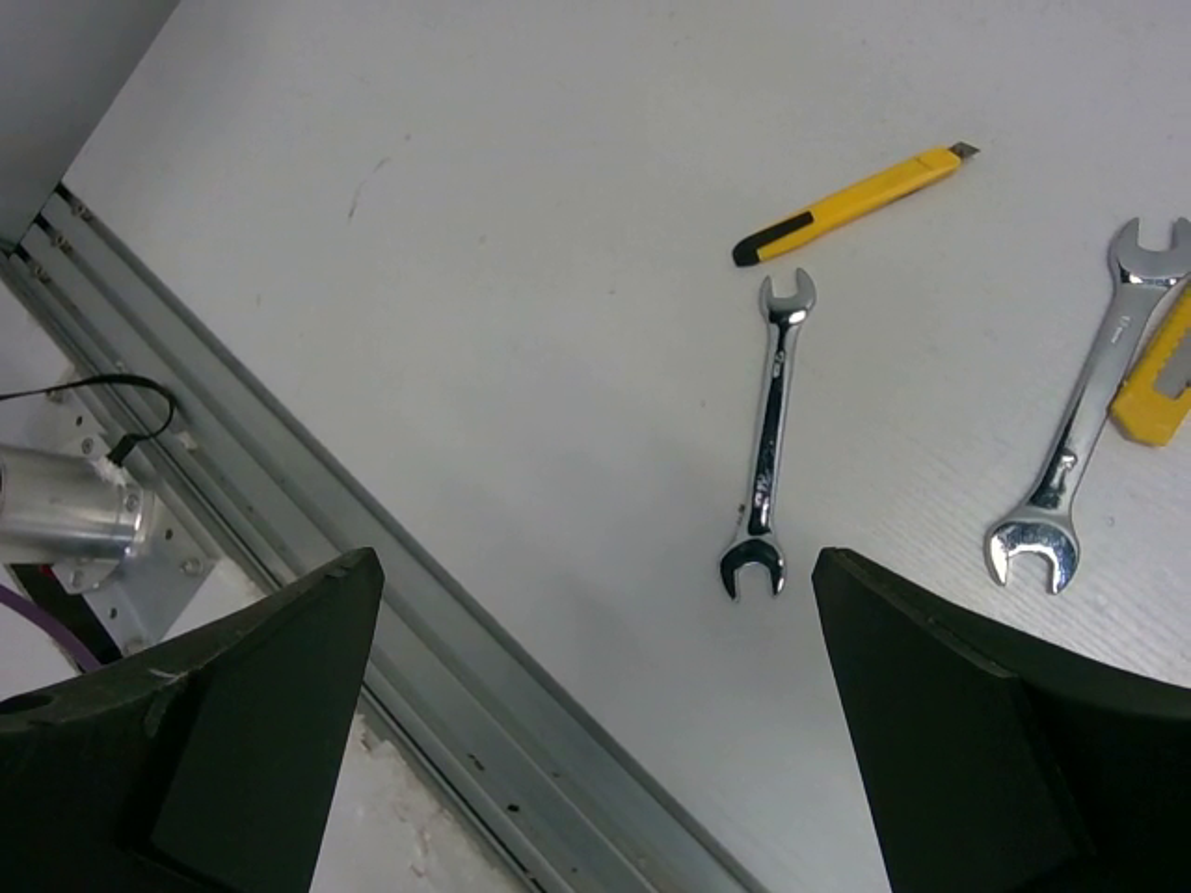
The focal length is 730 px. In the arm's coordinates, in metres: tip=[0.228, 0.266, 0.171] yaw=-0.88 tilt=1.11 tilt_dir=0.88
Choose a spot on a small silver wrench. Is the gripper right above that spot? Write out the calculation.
Small silver wrench: at (754, 547)
Going straight down, the gripper lands at: (752, 594)
Gap right in the image ≈ 0.003 m
Gap up in the image ≈ 0.019 m
Image right, in the arm's axes = (cos(yaw), sin(yaw)) = (cos(-0.88), sin(-0.88)) = (0.637, -0.771)
Image up, in the arm's axes = (-sin(yaw), cos(yaw)) = (0.771, 0.637)
Move = gap right * image right + gap up * image up = 0.003 * (0.637, -0.771) + 0.019 * (0.771, 0.637) = (0.017, 0.010) m
Goal = tip + move = (0.228, 0.266) + (0.017, 0.010) = (0.245, 0.276) m
Distance to move = sqrt(0.017^2 + 0.010^2) = 0.01972 m
Lined up (within 0.02 m)? 0.01972 < 0.02, so yes
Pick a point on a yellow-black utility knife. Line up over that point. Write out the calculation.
Yellow-black utility knife: at (933, 166)
Going straight down, the gripper lands at: (752, 594)
Gap right in the image ≈ 0.093 m
Gap up in the image ≈ 0.183 m
Image right, in the arm's axes = (cos(yaw), sin(yaw)) = (cos(-0.88), sin(-0.88)) = (0.637, -0.771)
Image up, in the arm's axes = (-sin(yaw), cos(yaw)) = (0.771, 0.637)
Move = gap right * image right + gap up * image up = 0.093 * (0.637, -0.771) + 0.183 * (0.771, 0.637) = (0.200, 0.045) m
Goal = tip + move = (0.228, 0.266) + (0.200, 0.045) = (0.428, 0.311) m
Distance to move = sqrt(0.200^2 + 0.045^2) = 0.205 m
Lined up already (within 0.02 m)? 0.205 >= 0.02, so no
